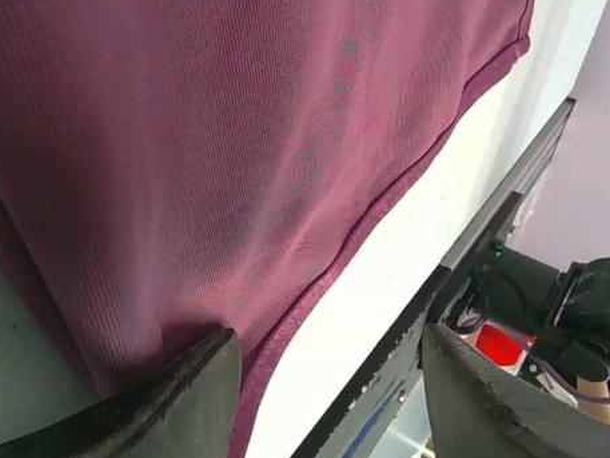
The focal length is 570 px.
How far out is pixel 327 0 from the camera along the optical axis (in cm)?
12.2

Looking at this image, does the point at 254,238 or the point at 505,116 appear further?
the point at 505,116

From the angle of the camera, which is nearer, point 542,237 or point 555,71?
point 555,71

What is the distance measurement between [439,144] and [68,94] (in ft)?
0.54

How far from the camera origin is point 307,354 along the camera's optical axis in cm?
21.9

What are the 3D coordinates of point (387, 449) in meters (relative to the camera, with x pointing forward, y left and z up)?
(0.522, -0.078, -0.207)

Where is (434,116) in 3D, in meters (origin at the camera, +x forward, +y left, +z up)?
(0.206, -0.046, 0.040)

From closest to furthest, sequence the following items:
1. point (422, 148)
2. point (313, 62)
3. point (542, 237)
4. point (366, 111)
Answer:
point (313, 62)
point (366, 111)
point (422, 148)
point (542, 237)

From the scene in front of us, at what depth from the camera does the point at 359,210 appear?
19.0cm

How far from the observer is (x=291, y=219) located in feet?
0.49

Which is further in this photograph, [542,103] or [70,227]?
[542,103]

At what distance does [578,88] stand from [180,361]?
682 millimetres

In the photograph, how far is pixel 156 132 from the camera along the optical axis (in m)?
0.10

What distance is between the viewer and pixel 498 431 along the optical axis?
8.0cm

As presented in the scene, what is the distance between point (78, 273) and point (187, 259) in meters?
0.03

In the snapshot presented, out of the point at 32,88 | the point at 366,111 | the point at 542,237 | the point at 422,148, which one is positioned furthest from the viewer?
the point at 542,237

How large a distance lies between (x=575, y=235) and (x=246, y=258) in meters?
0.72

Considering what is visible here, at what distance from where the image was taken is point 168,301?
0.389 feet

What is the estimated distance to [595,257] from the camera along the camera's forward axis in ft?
2.47

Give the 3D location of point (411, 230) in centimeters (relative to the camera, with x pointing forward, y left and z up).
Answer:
(27.5, -5.1, -0.1)

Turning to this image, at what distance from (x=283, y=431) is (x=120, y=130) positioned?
176mm

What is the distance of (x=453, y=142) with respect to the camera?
27.5 centimetres

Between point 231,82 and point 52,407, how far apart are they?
0.07 m
